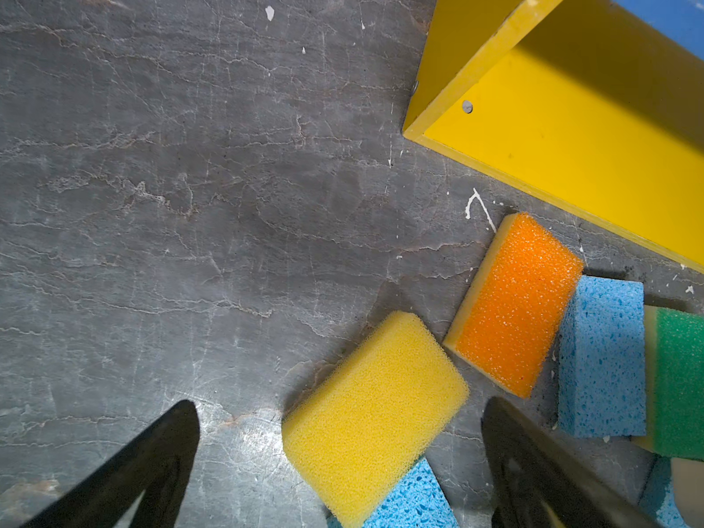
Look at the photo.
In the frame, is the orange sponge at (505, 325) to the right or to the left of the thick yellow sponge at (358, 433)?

right

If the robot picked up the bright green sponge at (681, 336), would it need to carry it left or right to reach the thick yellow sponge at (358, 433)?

left

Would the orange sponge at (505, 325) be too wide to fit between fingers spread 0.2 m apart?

No.

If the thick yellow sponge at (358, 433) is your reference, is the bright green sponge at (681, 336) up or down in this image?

up

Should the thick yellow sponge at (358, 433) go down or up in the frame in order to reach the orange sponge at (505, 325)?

up

